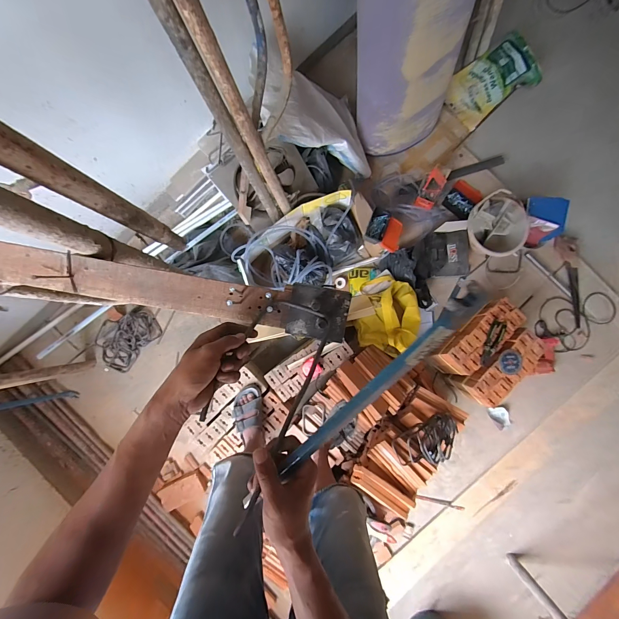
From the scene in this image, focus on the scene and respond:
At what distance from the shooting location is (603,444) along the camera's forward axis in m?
1.343

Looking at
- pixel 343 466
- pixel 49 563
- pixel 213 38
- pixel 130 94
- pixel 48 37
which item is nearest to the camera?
pixel 49 563

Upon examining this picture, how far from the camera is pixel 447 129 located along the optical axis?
141.2cm

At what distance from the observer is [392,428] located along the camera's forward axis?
1084mm

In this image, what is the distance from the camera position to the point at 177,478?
1344mm

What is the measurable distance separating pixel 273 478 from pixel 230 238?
114.5cm

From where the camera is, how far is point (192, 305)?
1.495ft

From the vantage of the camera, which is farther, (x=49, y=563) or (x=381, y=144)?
(x=381, y=144)

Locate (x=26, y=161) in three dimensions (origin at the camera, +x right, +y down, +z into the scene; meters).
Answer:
(-0.309, -0.162, 0.322)

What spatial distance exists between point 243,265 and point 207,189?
0.455 metres

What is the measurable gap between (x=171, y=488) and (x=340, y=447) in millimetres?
806

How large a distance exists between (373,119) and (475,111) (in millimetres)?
568

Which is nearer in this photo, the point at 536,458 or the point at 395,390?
the point at 395,390

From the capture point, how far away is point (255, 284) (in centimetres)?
125.1

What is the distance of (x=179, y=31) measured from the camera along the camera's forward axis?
587mm

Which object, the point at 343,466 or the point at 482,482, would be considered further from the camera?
the point at 482,482

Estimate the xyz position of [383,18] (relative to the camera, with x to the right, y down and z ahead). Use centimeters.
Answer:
(22.9, -90.2, 91.1)

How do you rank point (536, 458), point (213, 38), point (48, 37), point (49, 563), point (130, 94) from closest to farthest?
point (49, 563) < point (213, 38) < point (48, 37) < point (130, 94) < point (536, 458)

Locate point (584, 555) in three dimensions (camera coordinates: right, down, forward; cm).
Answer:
(120.8, 108.2, 129.1)

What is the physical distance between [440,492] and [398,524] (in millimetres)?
244

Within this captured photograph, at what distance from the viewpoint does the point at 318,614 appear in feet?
1.038

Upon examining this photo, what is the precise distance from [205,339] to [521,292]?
152.1cm

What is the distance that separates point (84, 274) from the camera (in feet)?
1.470
